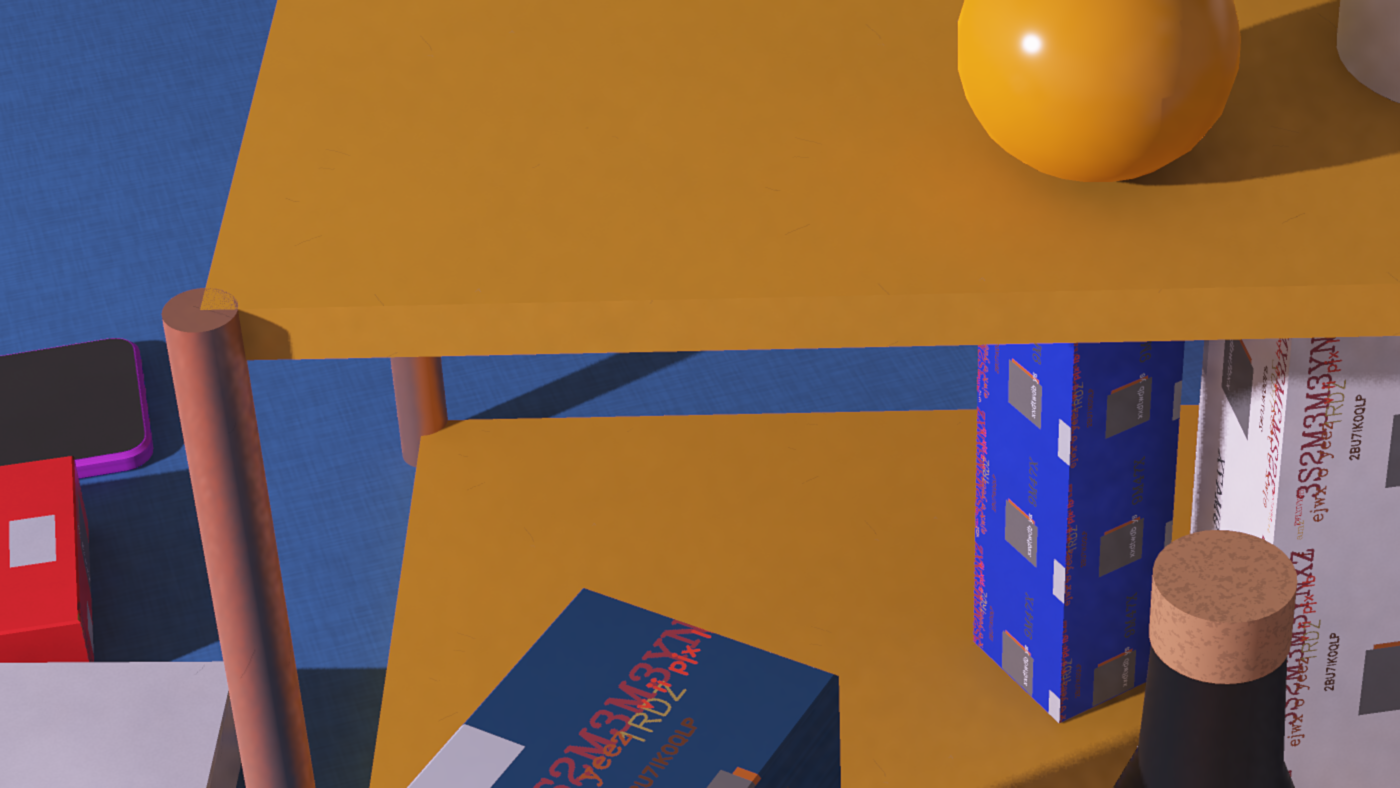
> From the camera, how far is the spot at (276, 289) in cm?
~69.4 cm
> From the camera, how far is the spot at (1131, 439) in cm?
~88.4 cm
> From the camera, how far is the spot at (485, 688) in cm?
~95.9 cm
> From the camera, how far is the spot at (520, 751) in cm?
~64.7 cm
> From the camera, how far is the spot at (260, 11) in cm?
~132.1 cm
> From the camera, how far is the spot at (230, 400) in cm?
~69.6 cm
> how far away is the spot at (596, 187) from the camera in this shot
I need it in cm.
~72.2 cm
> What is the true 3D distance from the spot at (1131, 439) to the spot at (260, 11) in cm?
~56.2 cm
